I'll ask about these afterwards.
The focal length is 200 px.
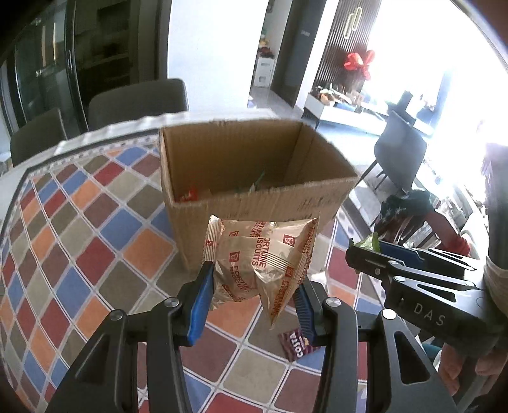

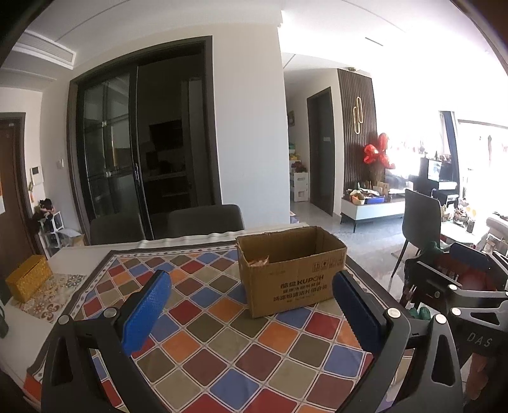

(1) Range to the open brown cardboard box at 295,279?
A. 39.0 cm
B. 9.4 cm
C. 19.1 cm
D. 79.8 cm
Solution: A
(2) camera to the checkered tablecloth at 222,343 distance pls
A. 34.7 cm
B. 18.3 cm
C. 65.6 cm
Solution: A
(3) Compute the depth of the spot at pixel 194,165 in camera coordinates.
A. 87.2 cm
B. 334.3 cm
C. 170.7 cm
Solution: C
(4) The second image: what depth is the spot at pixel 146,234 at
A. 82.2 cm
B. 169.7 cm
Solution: B
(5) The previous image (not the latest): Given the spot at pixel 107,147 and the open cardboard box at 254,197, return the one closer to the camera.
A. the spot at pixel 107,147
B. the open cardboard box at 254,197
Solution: B
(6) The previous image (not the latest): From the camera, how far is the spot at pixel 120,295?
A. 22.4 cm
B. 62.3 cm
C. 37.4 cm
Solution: A
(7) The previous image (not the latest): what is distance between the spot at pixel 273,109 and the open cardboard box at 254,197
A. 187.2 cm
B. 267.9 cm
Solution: B
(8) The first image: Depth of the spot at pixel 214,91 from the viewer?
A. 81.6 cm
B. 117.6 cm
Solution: B
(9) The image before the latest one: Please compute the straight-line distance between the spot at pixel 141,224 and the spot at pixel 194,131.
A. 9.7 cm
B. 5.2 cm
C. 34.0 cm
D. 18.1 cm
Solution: D
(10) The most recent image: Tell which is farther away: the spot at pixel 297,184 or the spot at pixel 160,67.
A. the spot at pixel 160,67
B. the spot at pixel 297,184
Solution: B
